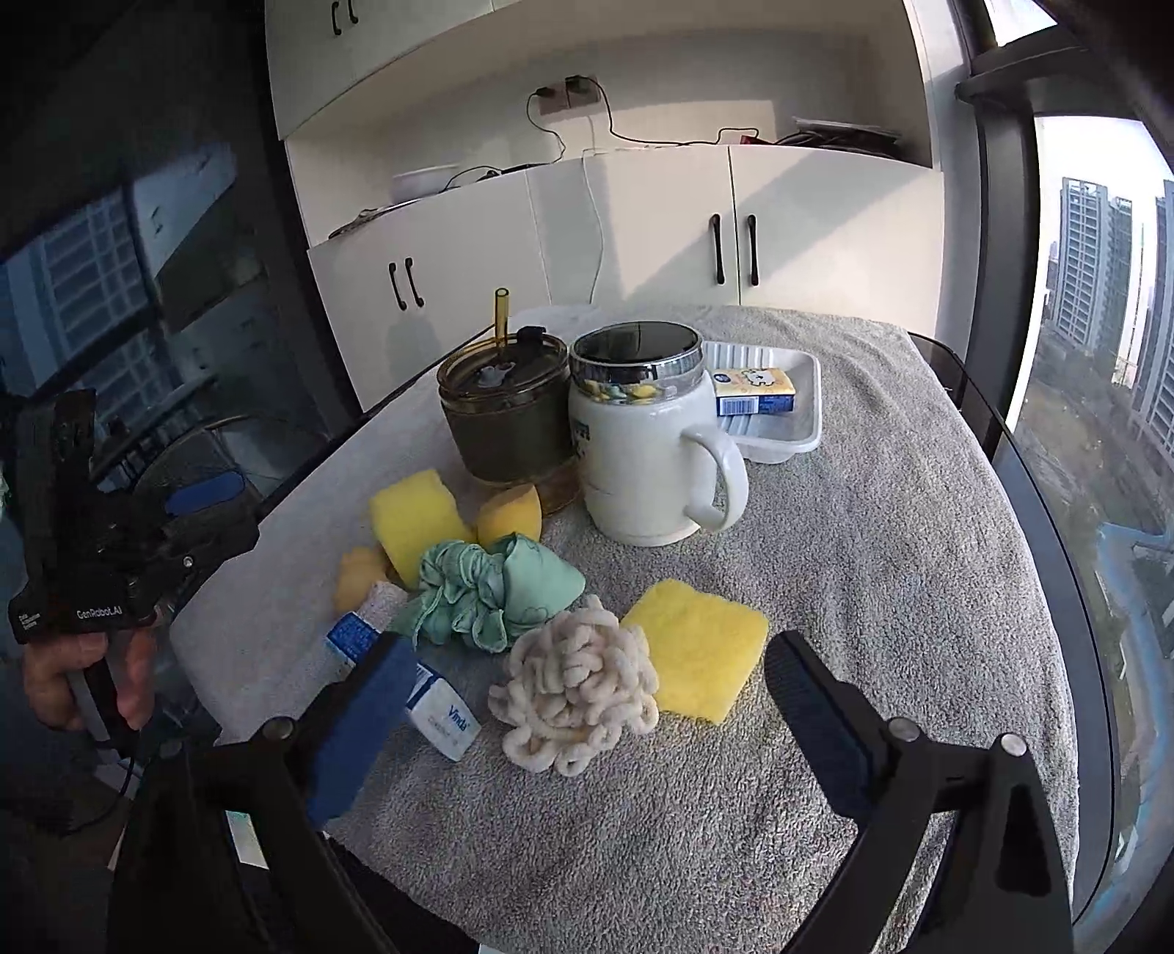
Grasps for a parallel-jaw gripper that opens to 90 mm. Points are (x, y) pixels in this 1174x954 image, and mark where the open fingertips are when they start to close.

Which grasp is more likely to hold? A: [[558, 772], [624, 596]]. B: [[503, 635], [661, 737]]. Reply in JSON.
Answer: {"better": "A", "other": "blocked"}

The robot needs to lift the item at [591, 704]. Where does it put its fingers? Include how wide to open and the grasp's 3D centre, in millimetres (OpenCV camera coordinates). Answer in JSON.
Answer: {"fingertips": [[497, 732], [651, 628]], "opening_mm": 81, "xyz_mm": [-4, 72, 179]}

